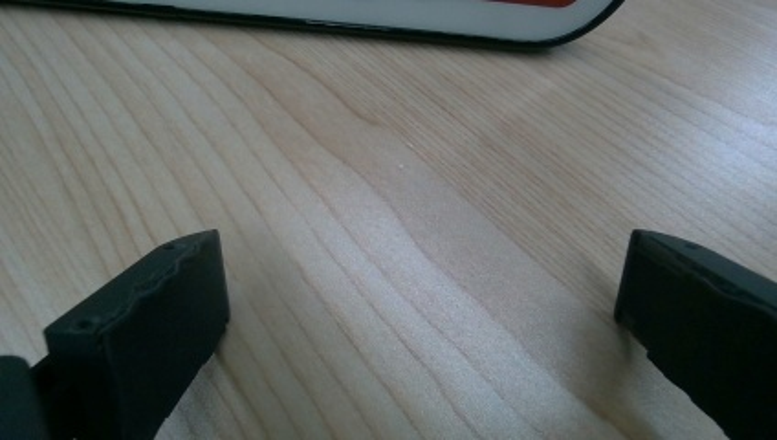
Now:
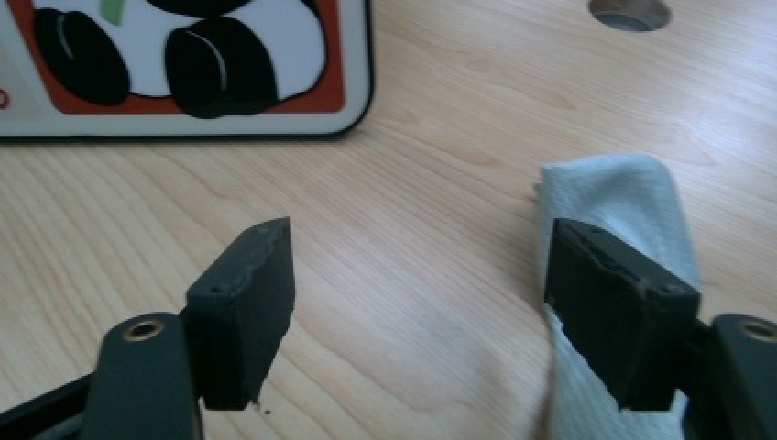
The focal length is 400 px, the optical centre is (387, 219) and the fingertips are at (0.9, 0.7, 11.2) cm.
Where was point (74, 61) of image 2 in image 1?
out of view
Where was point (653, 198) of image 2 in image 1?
out of view
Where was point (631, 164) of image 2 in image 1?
out of view
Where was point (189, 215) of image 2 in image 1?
[322, 143]
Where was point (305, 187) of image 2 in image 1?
[500, 125]
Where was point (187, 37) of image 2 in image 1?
out of view
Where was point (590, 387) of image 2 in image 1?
out of view
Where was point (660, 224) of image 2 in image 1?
out of view
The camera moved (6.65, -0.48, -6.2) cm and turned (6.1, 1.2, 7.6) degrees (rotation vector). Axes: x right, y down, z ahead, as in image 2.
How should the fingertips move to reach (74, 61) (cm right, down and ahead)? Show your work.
Same point in image 1: out of view, so can't triangulate
Depth ≈ 17.8 cm
Right of the camera ≈ -14.1 cm
Down from the camera ≈ -7.1 cm
From the fingertips = (right, down, depth) − fingertips = (-14.1, -7.1, 17.8) − (0.9, 0.7, 11.2) = (-15.0, -7.8, 6.6) cm
Between the fingers? no
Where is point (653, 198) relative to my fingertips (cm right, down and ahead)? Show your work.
Same point in image 1: out of view, so can't triangulate
Depth ≈ 14.3 cm
Right of the camera = (x − centre x) × depth / focal length = (653 − 387) × 14.3 / 400 = 9.5 cm
Down from the camera = (y − centre y) × depth / focal length = (198 − 219) × 14.3 / 400 = -0.8 cm
From the fingertips = (right, down, depth) − fingertips = (9.5, -0.8, 14.3) − (0.9, 0.7, 11.2) = (8.6, -1.5, 3.1) cm
Between the fingers? no
